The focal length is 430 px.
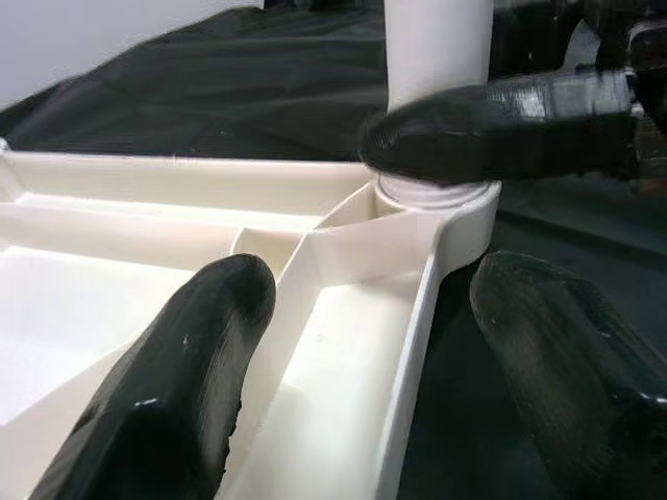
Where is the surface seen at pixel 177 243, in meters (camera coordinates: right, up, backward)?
(-0.081, 0.002, -0.213)

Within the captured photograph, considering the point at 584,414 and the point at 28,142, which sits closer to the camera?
the point at 584,414

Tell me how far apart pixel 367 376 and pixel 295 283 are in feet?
0.152

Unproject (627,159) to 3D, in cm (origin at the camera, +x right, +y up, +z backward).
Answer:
(8.0, 2.4, -12.0)

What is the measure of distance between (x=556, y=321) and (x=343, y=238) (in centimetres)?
11.9

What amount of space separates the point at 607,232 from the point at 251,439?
0.182 metres

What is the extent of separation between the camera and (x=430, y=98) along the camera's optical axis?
14.2cm

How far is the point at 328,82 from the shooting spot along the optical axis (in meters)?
0.397

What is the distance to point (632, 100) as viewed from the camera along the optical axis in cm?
11.4

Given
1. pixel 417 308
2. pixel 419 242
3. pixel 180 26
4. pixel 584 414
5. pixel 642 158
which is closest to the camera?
pixel 584 414

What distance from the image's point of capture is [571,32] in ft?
0.505

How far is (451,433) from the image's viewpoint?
0.145 meters

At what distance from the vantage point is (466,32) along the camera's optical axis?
142 mm

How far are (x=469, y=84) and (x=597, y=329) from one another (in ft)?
0.372

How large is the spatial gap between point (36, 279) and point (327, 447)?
0.197 m

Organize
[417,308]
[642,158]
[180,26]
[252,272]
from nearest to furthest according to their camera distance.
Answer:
[252,272], [642,158], [417,308], [180,26]

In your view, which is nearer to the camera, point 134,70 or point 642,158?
point 642,158

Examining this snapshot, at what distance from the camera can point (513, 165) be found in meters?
0.133

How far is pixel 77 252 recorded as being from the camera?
24.1cm

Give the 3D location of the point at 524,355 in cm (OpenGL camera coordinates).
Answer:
(3.4, -2.0, -7.9)

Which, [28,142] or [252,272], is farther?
[28,142]

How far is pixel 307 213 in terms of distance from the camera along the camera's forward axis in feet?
0.780
